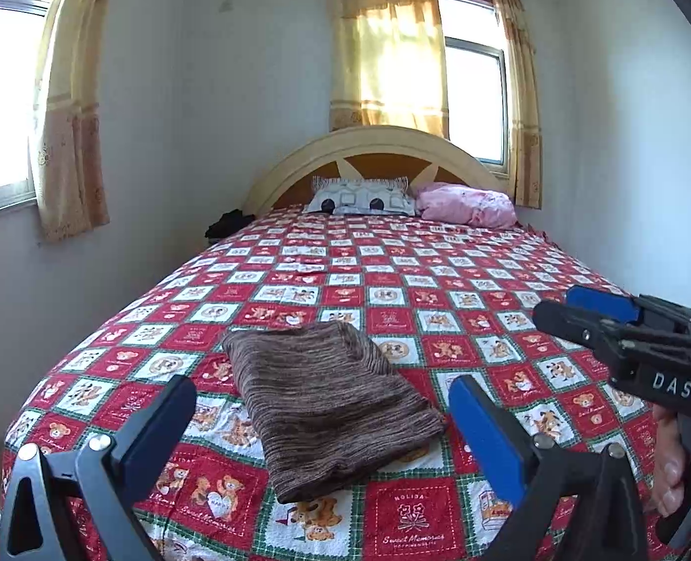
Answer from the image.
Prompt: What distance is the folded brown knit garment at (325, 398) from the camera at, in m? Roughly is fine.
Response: It's about 0.32 m away.

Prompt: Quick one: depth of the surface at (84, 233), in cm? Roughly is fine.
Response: The depth is 100 cm.

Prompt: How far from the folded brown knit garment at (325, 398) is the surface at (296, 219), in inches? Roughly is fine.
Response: That's roughly 50 in.

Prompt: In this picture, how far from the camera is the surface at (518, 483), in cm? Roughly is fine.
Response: The surface at (518, 483) sits about 6 cm away.

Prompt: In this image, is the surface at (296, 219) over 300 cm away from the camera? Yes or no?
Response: no

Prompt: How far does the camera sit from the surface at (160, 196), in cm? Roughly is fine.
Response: That's 163 cm.

